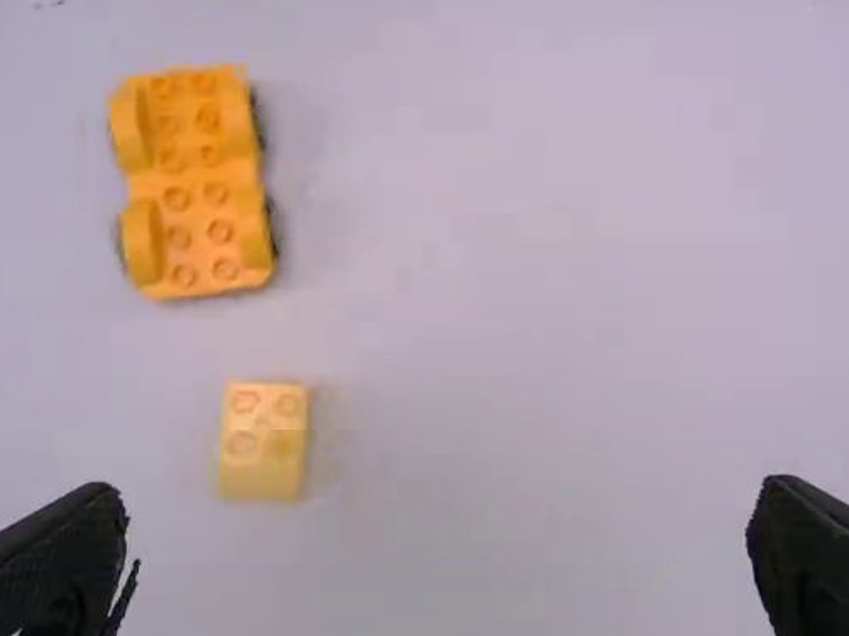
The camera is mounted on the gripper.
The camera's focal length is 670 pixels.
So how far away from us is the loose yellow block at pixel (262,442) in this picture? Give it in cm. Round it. ~25 centimetres
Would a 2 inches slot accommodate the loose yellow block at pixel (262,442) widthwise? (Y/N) Y
